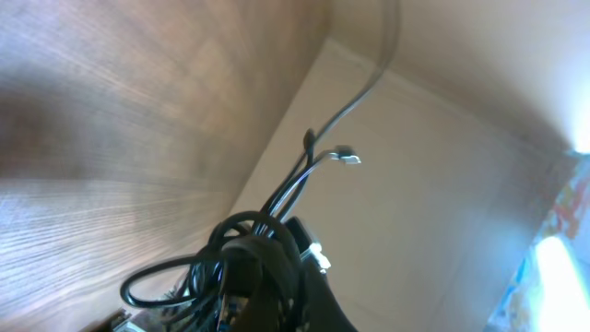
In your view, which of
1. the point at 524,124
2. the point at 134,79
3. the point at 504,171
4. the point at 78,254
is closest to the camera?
the point at 134,79

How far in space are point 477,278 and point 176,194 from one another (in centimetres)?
81.4

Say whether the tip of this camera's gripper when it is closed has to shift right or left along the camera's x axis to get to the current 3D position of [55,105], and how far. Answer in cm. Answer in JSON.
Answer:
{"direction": "left", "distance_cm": 16.4}

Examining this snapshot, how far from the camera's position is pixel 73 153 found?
23.8cm

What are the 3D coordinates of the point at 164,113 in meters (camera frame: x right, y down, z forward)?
(-0.142, -0.058, 0.324)

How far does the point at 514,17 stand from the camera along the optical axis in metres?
0.479

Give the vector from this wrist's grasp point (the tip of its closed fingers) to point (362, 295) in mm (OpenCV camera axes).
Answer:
(192, 330, 748)

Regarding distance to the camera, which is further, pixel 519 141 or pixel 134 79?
pixel 519 141

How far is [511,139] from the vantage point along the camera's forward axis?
32.21 inches

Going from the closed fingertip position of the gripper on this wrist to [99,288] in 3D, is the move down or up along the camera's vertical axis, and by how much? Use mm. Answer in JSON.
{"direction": "down", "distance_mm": 125}

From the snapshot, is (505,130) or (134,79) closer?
(134,79)

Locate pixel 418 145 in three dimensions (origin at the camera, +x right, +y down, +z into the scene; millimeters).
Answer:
(347, -61, 838)

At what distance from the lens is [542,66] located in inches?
21.72

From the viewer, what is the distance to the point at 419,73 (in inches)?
31.14

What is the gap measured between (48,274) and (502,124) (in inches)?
38.94

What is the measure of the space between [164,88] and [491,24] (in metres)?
0.547

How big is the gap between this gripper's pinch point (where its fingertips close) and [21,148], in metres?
0.213

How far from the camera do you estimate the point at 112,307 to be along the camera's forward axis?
0.463 metres

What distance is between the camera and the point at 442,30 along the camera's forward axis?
23.43 inches

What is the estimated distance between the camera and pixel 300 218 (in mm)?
863

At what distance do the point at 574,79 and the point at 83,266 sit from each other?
2.706ft

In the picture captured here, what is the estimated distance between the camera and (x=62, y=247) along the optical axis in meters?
0.283

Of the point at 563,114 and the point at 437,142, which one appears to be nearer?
the point at 563,114

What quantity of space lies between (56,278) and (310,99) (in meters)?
0.712

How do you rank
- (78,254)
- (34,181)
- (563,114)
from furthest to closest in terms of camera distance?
1. (563,114)
2. (78,254)
3. (34,181)

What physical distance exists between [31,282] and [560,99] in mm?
893

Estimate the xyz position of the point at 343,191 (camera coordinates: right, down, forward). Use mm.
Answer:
(137, 70, 854)
